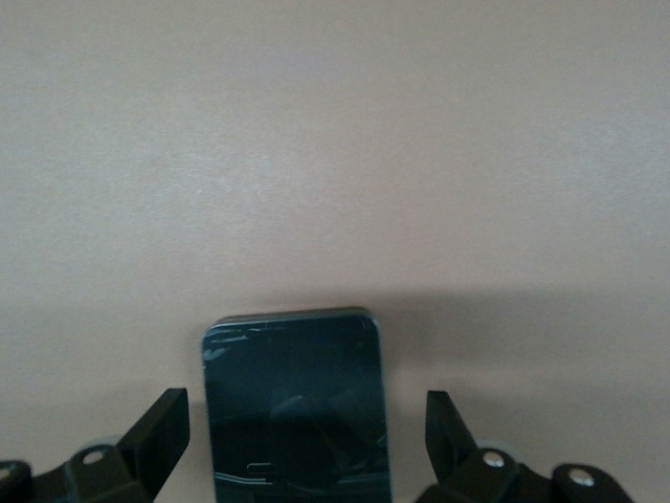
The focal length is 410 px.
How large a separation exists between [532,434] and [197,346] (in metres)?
0.154

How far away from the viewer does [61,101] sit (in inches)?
6.92

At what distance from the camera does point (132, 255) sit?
17.7 centimetres

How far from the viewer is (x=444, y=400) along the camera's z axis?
5.40 inches

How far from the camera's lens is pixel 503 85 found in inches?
7.01

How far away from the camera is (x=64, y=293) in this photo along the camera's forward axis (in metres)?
0.176

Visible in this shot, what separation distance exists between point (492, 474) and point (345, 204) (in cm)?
11.5

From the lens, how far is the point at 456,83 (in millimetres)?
178

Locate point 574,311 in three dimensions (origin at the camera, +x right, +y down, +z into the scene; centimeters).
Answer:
(10.6, 2.6, 18.0)

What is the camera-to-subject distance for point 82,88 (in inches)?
6.92

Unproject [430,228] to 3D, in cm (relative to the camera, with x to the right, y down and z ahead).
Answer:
(4.1, -1.1, 17.9)

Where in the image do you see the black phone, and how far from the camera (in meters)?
[296, 366], 0.165 meters

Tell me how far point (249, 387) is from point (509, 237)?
0.421 feet

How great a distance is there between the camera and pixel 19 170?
0.176 m

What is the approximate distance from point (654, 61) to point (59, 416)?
30.7 centimetres
